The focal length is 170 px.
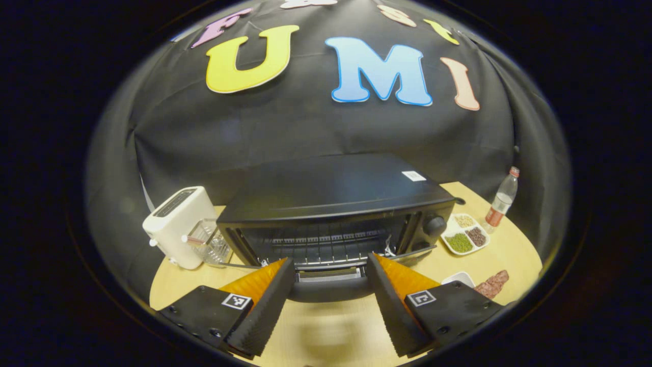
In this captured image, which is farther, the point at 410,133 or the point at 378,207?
the point at 410,133

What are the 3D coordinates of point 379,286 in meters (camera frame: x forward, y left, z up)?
(0.095, -0.039, -0.086)

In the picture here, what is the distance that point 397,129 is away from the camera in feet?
1.48

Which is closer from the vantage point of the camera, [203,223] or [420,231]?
[420,231]

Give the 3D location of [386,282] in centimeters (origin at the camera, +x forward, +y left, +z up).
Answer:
(8.9, -4.2, -7.7)

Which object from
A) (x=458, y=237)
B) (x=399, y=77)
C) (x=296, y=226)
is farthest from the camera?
(x=399, y=77)

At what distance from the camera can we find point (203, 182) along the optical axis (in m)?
0.50

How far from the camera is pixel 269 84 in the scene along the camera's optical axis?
36.3 cm

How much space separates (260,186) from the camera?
0.854 ft

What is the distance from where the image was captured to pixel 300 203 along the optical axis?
205 millimetres

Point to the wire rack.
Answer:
(326, 245)

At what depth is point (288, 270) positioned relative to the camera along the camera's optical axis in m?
0.12

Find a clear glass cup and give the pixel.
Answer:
(212, 245)

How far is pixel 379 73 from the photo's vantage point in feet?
1.20

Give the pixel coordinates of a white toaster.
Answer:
[178, 227]

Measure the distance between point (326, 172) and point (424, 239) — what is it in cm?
21.7

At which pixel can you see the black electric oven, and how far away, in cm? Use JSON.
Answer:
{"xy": [336, 188], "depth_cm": 23.4}

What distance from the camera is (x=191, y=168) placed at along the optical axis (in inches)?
18.06

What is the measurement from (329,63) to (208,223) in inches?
23.72

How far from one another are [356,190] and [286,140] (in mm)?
319

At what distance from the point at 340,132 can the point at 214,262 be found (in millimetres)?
521
